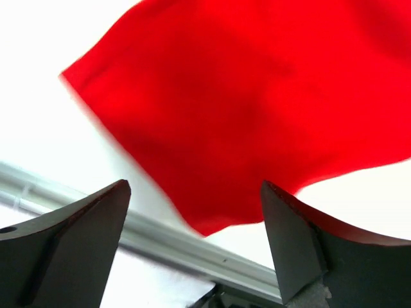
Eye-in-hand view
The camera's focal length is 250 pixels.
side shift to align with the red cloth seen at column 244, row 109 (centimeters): 2.9 to the right
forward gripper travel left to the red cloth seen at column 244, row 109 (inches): 1.4
